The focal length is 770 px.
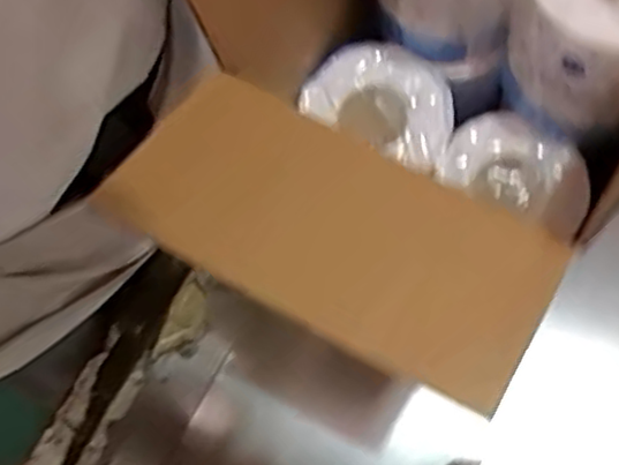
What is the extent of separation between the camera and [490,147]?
474 mm

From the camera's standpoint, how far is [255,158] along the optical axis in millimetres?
370

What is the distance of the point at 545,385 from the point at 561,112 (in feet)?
1.42

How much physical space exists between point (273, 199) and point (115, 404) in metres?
0.25

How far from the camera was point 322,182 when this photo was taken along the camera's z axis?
364mm

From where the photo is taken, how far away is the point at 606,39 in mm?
364

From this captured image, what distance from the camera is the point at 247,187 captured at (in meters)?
0.36

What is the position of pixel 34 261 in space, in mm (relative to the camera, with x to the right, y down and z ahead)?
(-153, 18, 476)

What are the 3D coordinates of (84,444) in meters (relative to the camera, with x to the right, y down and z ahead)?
(-0.141, 0.138, 0.525)

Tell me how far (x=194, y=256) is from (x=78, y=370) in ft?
0.82

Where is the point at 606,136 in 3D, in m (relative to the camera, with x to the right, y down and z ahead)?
(0.173, -0.056, 0.432)

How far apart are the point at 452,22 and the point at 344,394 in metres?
0.34

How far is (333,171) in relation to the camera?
366mm

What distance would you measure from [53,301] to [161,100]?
0.14 metres

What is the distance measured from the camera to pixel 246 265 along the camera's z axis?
0.34m

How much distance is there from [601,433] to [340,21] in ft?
1.61

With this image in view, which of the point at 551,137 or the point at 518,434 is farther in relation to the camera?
the point at 518,434

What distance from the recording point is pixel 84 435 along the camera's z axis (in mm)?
527

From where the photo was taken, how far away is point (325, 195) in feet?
1.18
